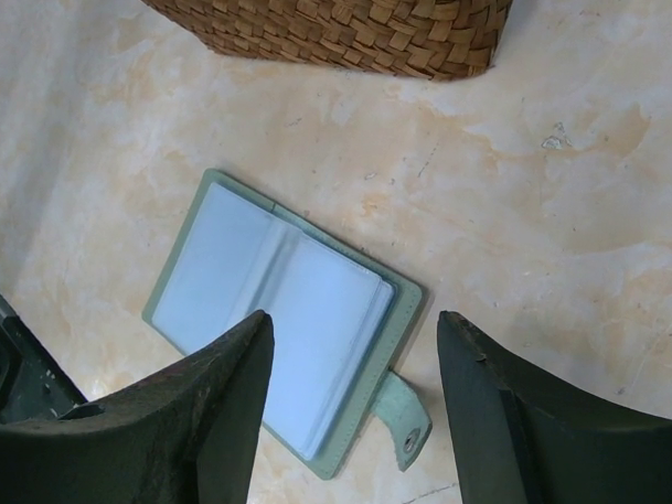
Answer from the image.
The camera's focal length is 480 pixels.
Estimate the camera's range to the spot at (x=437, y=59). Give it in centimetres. around 20.1cm
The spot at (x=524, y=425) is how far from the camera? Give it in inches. around 2.7in
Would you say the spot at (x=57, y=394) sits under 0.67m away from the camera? yes
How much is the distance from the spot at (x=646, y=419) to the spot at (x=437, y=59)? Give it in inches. around 6.9in
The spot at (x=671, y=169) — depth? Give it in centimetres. around 16.7cm
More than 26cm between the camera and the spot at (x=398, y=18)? no
